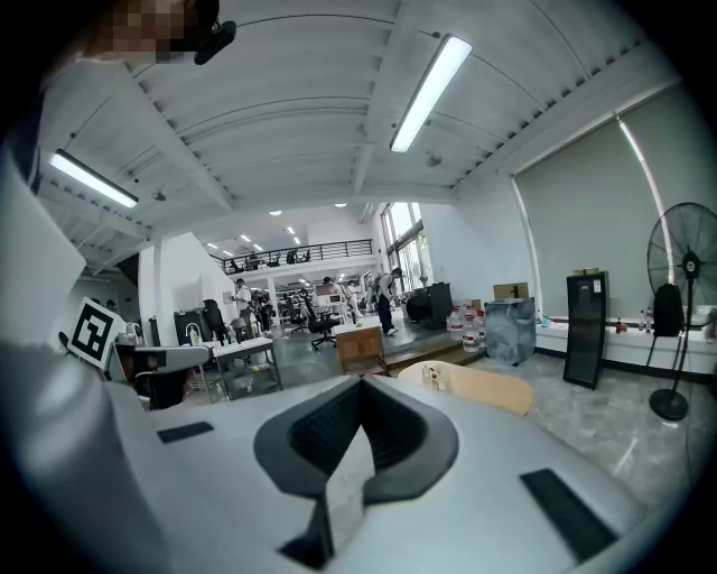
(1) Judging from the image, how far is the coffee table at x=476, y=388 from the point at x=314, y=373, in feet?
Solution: Straight line: 7.1 ft.
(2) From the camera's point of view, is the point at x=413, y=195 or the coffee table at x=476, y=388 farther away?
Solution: The more distant is the point at x=413, y=195.
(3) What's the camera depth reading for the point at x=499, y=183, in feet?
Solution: Depth: 6.3 ft.
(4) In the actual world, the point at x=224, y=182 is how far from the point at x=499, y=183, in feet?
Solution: I get 13.0 ft.
